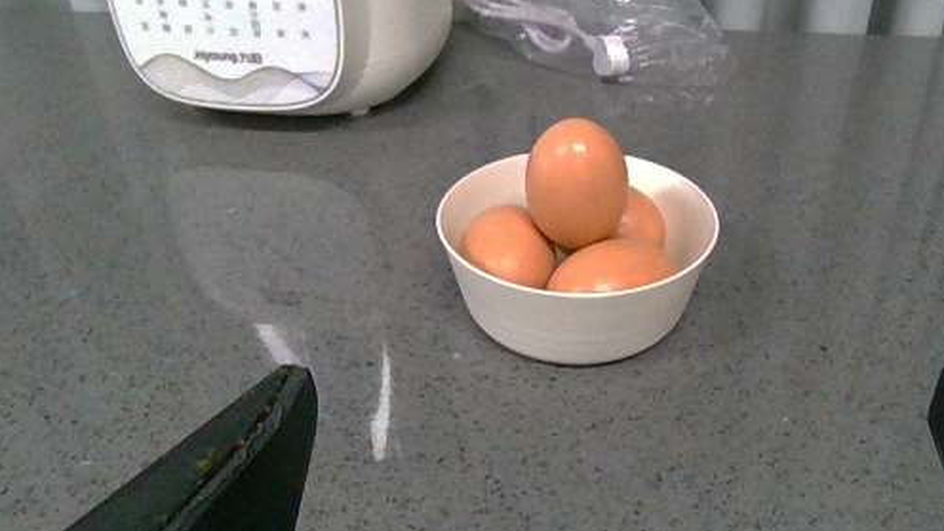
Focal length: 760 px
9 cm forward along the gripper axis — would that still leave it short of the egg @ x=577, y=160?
Yes.
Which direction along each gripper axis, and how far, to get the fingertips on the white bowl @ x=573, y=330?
Right: 0.1 cm, down: 11.4 cm, forward: 15.5 cm.
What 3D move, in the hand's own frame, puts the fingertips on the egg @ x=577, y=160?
Right: 0.3 cm, down: 6.2 cm, forward: 19.6 cm.
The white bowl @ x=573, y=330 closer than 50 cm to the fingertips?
Yes.
